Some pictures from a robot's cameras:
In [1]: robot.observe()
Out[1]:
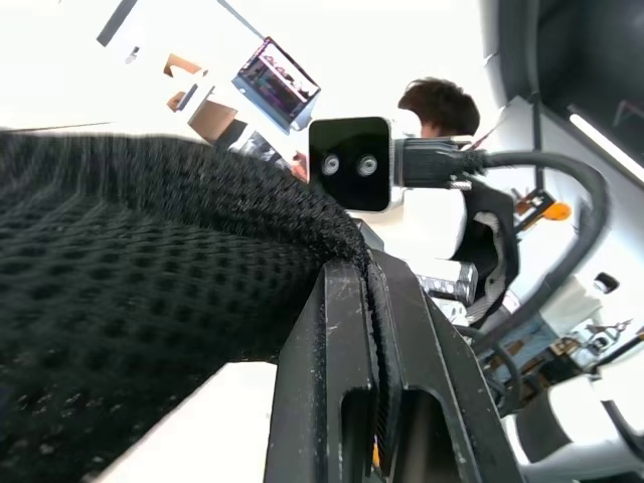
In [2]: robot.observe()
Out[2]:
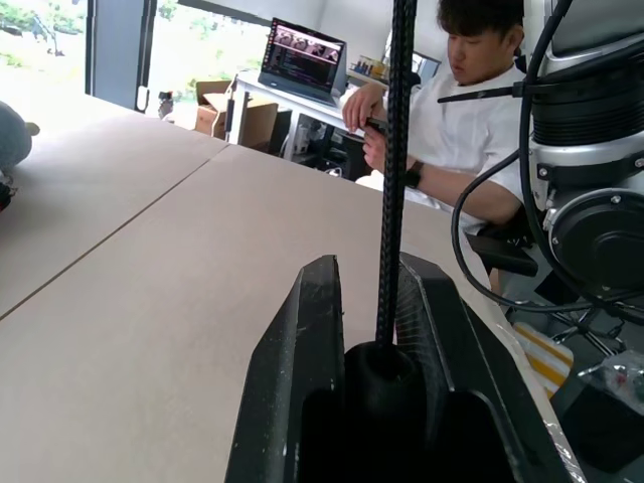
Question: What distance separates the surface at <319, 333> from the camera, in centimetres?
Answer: 6.7

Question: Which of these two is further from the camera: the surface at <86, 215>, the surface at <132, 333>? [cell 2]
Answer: surface at <86, 215>

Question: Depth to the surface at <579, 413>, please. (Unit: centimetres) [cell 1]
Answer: 27.3

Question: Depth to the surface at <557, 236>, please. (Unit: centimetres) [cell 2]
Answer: 24.5

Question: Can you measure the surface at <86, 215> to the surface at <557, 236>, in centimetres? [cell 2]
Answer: 37.6

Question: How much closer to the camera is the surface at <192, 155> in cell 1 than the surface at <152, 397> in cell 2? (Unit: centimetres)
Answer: 11.4

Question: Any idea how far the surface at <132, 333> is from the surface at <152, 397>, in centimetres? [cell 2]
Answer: 5.1

